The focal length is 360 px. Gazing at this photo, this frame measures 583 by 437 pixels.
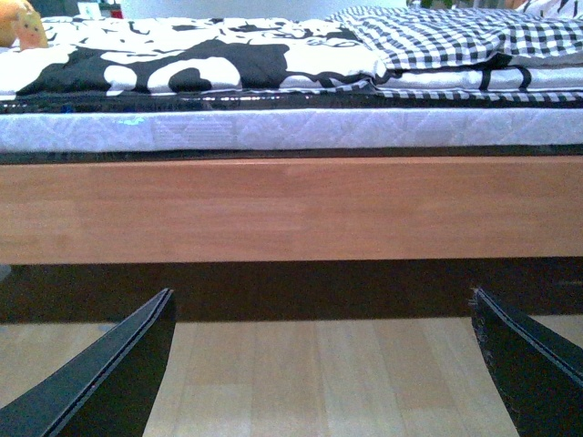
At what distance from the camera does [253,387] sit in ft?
2.170

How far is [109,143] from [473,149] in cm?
50.7

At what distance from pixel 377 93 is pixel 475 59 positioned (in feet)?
0.508

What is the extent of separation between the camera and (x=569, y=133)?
0.508 meters

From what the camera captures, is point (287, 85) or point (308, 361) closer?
point (287, 85)

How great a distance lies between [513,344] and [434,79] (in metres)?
0.510

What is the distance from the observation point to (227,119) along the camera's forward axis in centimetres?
47.7

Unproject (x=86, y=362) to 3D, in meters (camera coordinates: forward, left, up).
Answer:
(0.069, 0.039, -0.027)

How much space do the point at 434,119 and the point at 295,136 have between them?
19.0cm

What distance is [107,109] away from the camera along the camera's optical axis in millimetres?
474

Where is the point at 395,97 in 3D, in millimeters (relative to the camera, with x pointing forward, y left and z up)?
(490, -142, 169)

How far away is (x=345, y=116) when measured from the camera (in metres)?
0.484

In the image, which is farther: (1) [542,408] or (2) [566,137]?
(2) [566,137]

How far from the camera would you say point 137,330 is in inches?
3.10

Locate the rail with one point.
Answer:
(291, 208)

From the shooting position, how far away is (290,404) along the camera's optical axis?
0.635 meters

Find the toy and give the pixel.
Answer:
(20, 25)

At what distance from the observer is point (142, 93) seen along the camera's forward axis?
1.605 ft
